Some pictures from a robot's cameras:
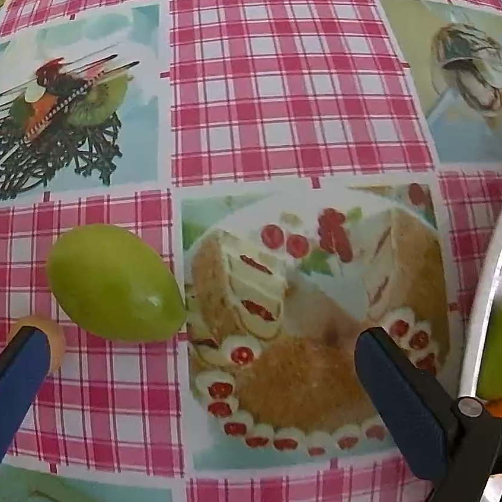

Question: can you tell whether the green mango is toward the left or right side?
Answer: left

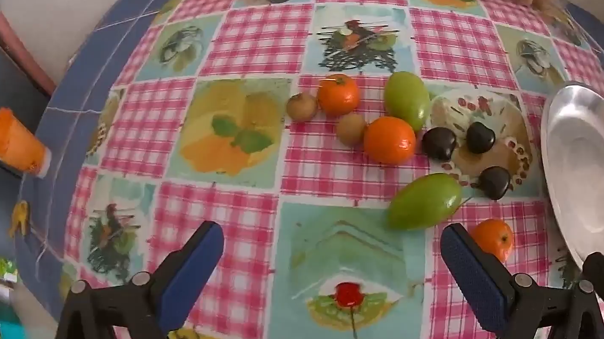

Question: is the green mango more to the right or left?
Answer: right

